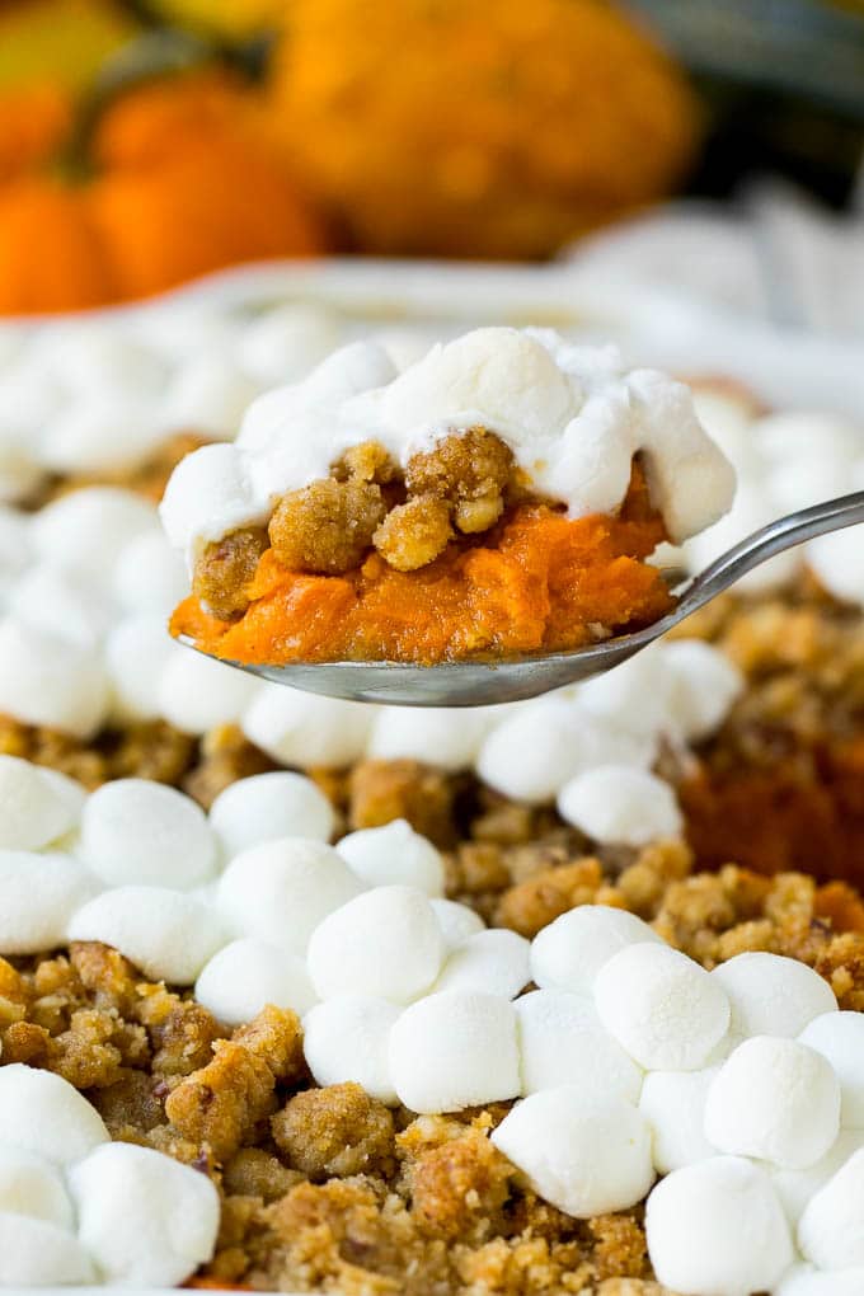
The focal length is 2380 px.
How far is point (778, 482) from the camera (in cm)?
36.6
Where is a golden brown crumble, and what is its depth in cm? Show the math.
Location: (327, 525)
Edges: (273, 552), (383, 498)
Size in the image = √((383 - 273)² + (552 - 498)²) = 123 px
Actual size ≈ 1.3 cm
Distance = focal length × actual size / size in the image = 2380 × 1.3 / 123 = 25.2 cm
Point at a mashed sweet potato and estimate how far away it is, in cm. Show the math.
Location: (455, 596)
Edges: (175, 632), (653, 569)
Size in the image = √((653 - 175)² + (632 - 569)²) = 482 px
Actual size ≈ 5.4 cm
Distance = focal length × actual size / size in the image = 2380 × 5.4 / 482 = 26.7 cm
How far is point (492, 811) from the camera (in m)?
0.303
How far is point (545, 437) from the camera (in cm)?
27.1
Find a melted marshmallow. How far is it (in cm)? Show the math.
Location: (458, 394)
Edges: (178, 468), (699, 422)
Size in the image = √((699 - 178)² + (468 - 422)²) = 523 px
Actual size ≈ 6.0 cm
Distance = focal length × actual size / size in the image = 2380 × 6.0 / 523 = 27.3 cm
